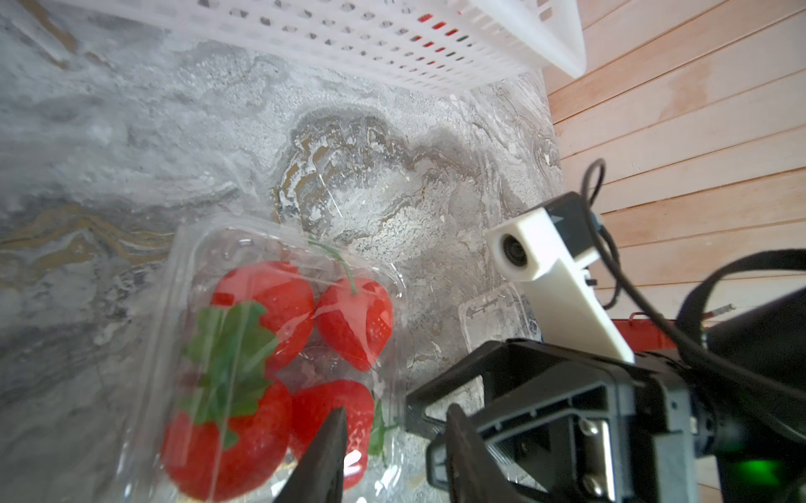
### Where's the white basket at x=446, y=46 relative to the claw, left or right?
right

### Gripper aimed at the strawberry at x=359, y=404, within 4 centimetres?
yes

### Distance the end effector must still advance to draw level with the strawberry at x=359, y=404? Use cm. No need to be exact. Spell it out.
two centimetres

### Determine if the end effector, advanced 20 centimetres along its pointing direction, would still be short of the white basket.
no

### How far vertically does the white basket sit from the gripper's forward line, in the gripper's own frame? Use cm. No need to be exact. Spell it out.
up eleven centimetres

